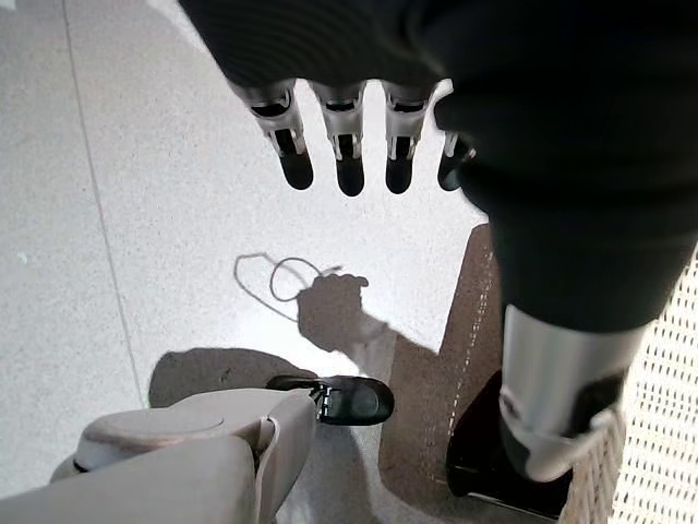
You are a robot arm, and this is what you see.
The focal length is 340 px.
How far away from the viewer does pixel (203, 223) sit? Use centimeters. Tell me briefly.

56.0 cm from the camera.

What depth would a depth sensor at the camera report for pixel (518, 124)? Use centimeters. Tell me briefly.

About 5.3 cm.

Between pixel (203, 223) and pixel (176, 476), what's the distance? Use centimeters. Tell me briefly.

~46.3 cm

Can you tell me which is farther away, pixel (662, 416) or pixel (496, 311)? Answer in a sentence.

Pixel (496, 311) is further.

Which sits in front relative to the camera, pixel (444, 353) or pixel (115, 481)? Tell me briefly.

Closer: pixel (115, 481)

